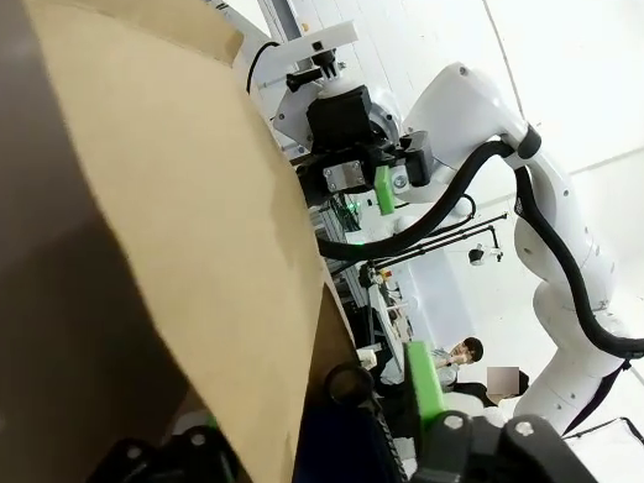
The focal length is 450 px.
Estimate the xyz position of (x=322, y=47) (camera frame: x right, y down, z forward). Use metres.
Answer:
(0.000, -0.169, 0.366)

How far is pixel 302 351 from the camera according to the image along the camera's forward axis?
0.724 ft

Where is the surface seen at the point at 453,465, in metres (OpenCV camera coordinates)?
(0.029, 0.049, 0.088)

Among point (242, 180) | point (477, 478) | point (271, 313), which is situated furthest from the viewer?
point (242, 180)

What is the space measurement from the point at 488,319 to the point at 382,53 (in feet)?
8.261

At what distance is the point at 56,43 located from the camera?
0.100 meters

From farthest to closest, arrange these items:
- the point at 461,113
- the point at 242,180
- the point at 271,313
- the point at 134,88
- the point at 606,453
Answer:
1. the point at 606,453
2. the point at 461,113
3. the point at 242,180
4. the point at 271,313
5. the point at 134,88

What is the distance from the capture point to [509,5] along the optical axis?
3.352 m

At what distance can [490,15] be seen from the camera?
3400 mm

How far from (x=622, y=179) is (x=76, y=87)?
476.7 cm

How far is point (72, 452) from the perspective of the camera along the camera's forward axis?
0.149m

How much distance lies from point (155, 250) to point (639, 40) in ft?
15.621

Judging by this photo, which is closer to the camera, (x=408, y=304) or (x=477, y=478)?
(x=477, y=478)

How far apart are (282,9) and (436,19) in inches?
54.17

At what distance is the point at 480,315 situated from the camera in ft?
12.063

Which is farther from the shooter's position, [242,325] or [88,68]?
[242,325]

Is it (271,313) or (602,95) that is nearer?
(271,313)

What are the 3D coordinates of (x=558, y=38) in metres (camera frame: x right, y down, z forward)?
(2.130, -1.842, 3.385)

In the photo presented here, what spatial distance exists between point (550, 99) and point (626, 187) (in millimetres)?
1220

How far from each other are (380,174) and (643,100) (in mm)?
4563

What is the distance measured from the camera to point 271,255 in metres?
0.229

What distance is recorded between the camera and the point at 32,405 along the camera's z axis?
0.139m

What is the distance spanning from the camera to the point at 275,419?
15.7 centimetres
